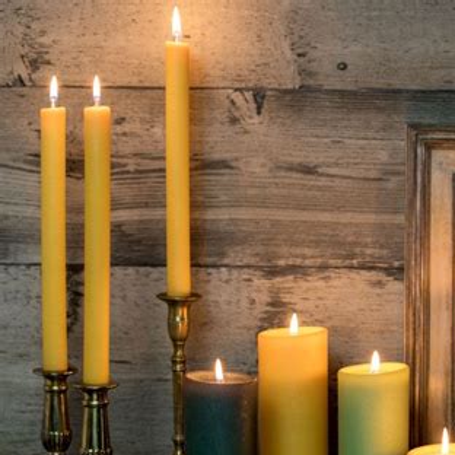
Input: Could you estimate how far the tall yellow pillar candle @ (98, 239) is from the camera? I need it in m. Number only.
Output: 2.15
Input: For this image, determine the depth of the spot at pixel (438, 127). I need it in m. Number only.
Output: 2.31
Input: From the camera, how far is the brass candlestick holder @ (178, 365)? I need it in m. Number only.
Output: 2.25
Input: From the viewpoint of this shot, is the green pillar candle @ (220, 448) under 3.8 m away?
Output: yep
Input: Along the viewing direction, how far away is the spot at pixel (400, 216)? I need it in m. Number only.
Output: 2.32
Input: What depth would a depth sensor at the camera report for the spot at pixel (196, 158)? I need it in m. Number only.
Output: 2.32
